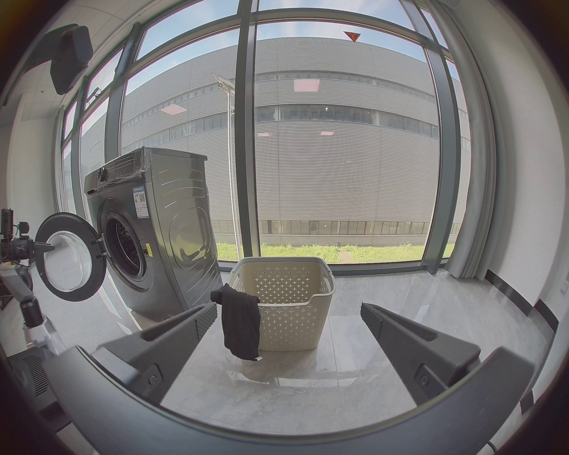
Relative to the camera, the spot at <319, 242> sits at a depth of 106.2 cm.
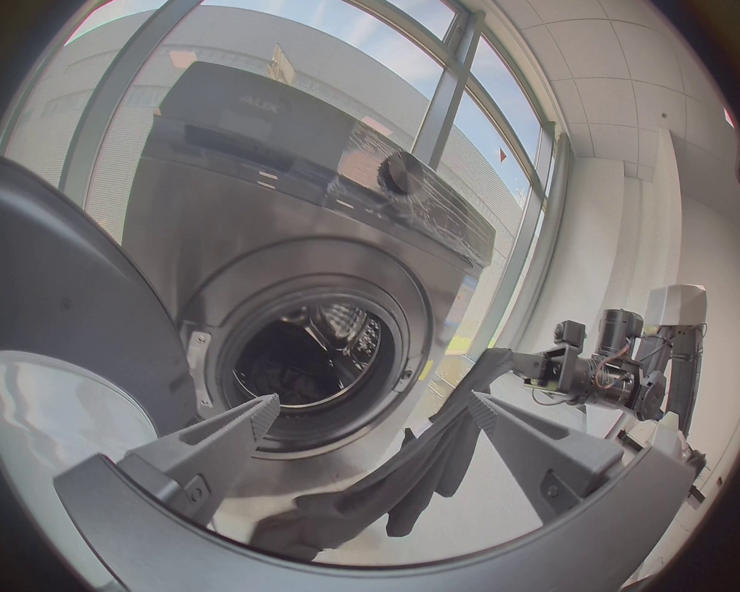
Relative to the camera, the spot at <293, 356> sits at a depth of 51.4 cm.
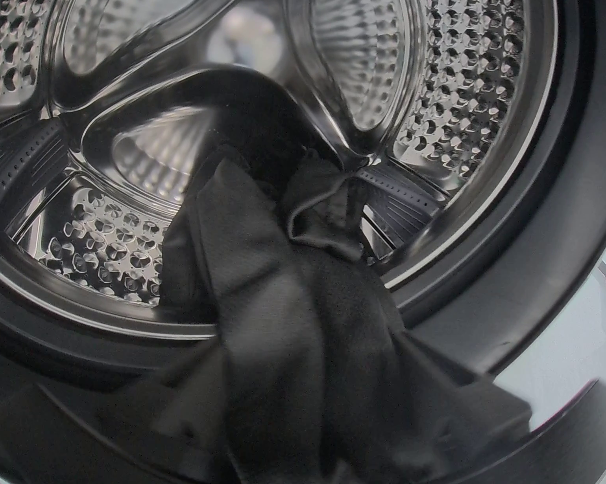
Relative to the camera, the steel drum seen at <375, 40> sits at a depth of 19.1 cm.
